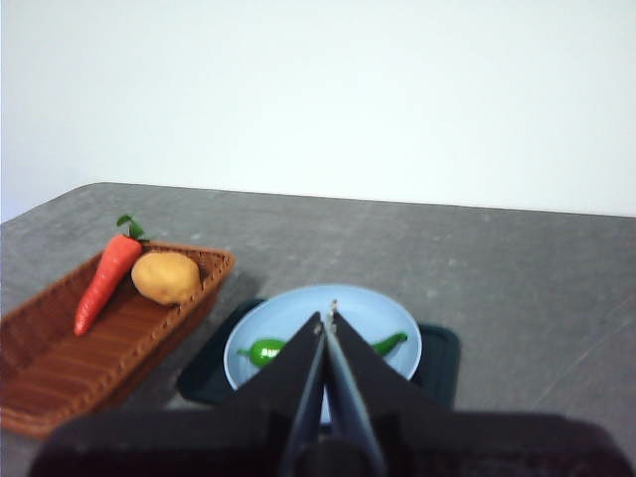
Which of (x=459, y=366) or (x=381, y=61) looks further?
(x=381, y=61)

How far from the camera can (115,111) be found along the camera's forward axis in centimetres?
91.9

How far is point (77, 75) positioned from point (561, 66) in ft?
2.875

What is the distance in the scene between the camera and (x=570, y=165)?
0.686 metres

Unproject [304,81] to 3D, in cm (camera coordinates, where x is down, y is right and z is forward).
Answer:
(-26.3, -3.6, 76.1)

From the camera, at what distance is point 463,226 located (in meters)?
0.709

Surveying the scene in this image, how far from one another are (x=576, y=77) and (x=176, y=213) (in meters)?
0.691

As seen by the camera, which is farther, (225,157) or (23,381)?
(225,157)

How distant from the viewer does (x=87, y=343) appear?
0.516 metres

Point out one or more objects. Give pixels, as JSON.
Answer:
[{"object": "blue plate", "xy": [299, 318]}]

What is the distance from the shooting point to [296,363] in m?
0.097

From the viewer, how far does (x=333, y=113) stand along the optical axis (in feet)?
2.529

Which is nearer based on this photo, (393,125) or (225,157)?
(393,125)

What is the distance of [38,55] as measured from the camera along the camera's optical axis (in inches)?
35.66

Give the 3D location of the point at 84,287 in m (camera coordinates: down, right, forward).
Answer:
(0.063, -0.300, 0.561)

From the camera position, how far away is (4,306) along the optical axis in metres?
0.615

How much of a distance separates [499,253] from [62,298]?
565 millimetres

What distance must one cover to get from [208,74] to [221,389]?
1.925 ft
